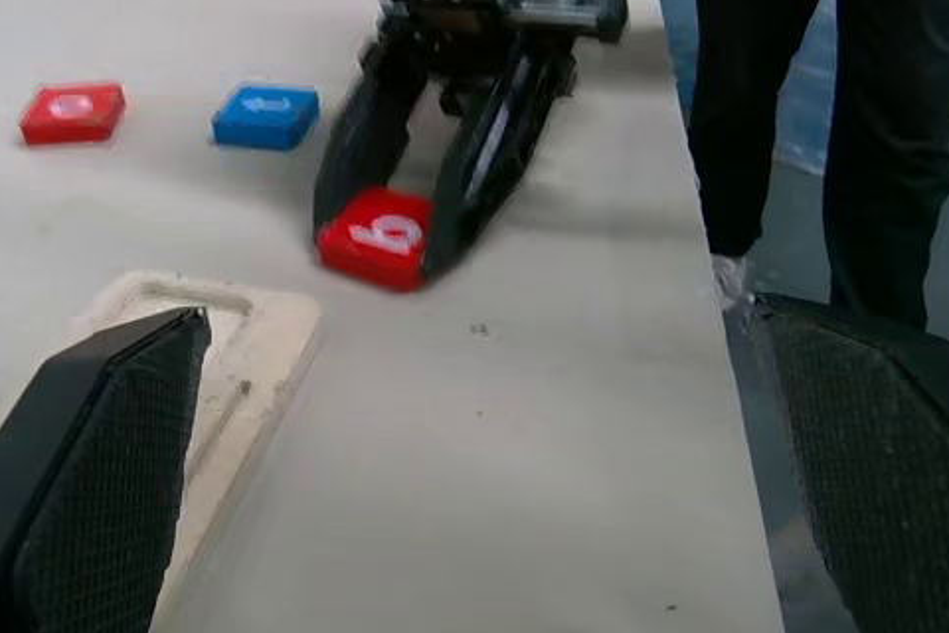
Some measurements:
<question>Give me the depth of the blue block.
A) 125.9 cm
B) 27.8 cm
C) 13.0 cm
D) 59.1 cm</question>
<answer>B) 27.8 cm</answer>
<question>How wide should I open the fingers to get around the blue block?
A) 1.2 cm
B) 2.1 cm
C) 6.1 cm
D) 3.6 cm</question>
<answer>D) 3.6 cm</answer>
